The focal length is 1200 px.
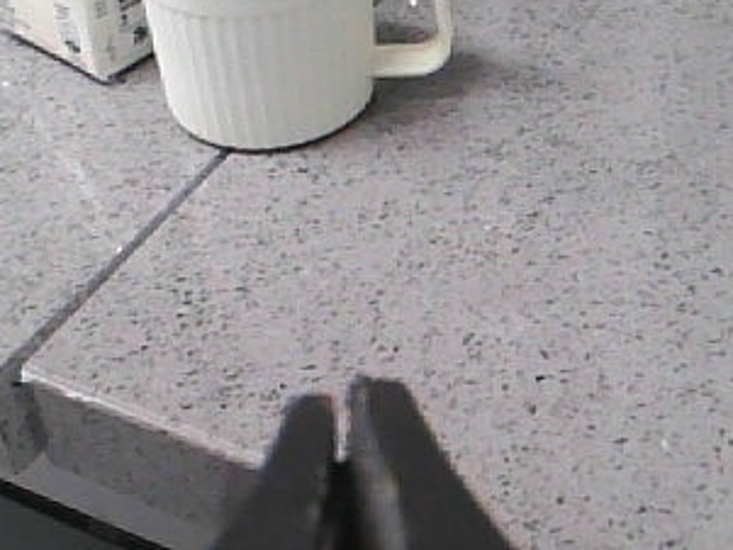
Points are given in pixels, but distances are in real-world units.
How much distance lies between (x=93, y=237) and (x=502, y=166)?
0.439ft

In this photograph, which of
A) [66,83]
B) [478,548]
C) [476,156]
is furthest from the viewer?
[66,83]

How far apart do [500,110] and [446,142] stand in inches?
1.01

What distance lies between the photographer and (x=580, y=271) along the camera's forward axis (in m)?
0.35

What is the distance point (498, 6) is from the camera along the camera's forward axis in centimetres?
47.0

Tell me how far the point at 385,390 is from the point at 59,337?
9.84 inches

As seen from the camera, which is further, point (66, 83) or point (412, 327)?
point (66, 83)

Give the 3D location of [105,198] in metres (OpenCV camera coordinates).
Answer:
(-0.086, -0.025, 0.395)

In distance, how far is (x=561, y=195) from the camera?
37.8 centimetres

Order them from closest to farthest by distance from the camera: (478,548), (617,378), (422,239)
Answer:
(478,548), (617,378), (422,239)

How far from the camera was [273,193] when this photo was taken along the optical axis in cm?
38.9

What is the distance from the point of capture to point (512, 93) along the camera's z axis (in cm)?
42.2

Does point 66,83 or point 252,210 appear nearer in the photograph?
point 252,210

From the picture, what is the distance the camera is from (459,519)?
0.09 meters

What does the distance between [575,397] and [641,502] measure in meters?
0.04

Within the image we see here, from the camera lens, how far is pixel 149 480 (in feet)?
1.10

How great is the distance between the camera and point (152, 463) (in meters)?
0.33

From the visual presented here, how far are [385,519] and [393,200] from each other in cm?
29.4

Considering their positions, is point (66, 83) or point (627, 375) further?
point (66, 83)

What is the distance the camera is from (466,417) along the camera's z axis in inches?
12.36

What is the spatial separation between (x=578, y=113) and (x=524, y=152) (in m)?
0.03

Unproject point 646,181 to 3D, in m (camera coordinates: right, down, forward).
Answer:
(0.088, -0.030, 0.380)

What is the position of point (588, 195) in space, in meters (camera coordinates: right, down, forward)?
(0.069, -0.025, 0.377)
